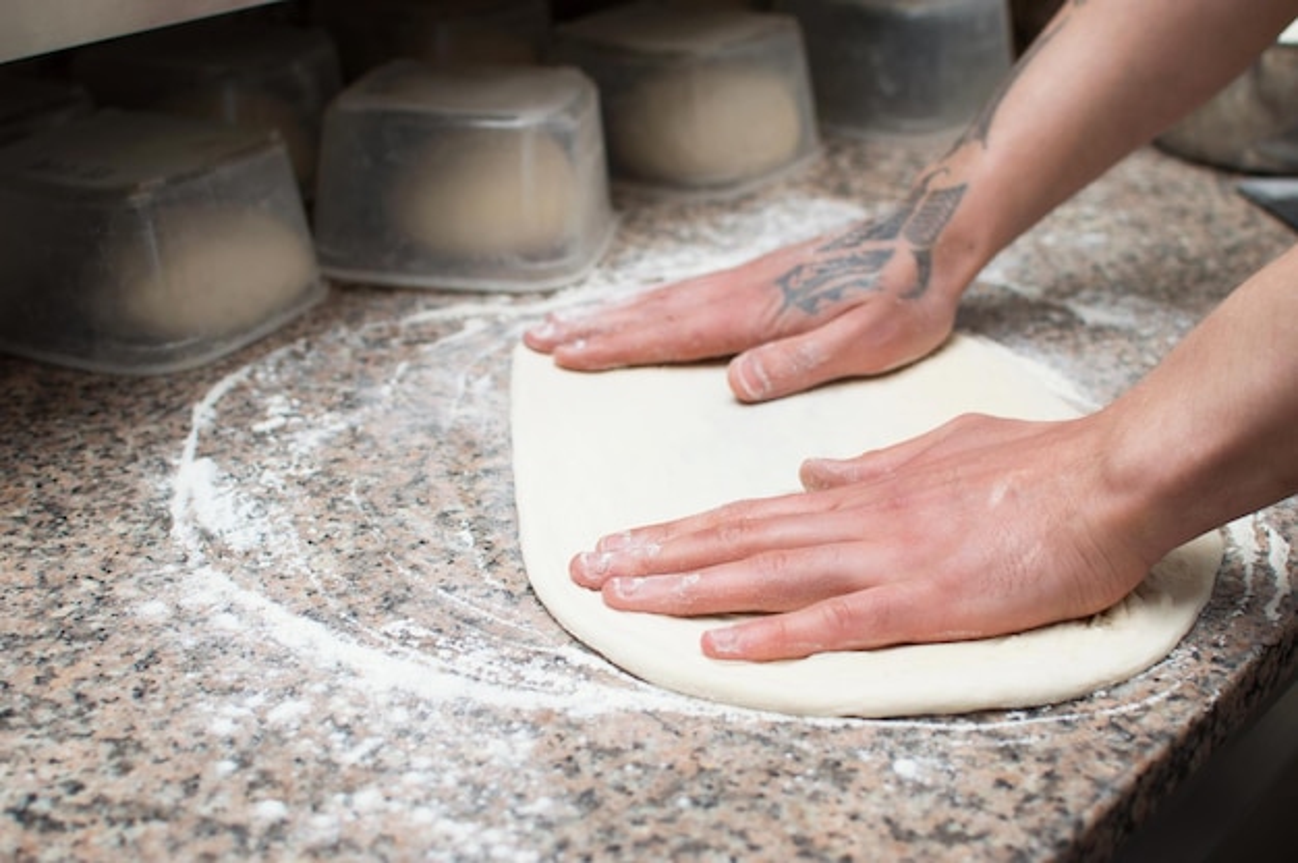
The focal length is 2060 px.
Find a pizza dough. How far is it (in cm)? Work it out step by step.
Pixel: (762, 451)
Edge pixels: (519, 451), (1184, 631)
Size in pixels = sqrt((1184 - 519)**2 + (631 - 451)**2) = 689 px
Real size ~ 25.0 cm
Distance = focal length * real size / size in pixels = 2060 * 25.0 / 689 = 74.7 cm
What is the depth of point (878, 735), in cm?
63.2
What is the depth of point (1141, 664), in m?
0.653
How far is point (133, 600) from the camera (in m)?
0.692
